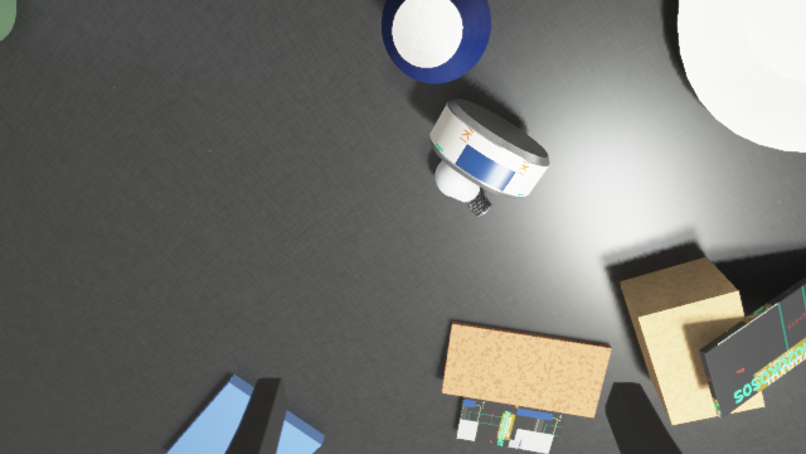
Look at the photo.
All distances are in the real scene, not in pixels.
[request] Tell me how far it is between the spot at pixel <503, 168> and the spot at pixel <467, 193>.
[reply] 2.8 in
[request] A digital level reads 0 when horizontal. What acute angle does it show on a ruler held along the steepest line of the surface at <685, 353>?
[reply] 0°
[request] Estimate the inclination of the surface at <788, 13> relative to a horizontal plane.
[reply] 0°
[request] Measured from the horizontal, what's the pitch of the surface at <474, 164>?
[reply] 13°
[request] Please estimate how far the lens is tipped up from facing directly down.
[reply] 25°
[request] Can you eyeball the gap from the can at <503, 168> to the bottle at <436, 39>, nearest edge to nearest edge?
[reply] 0.9 in
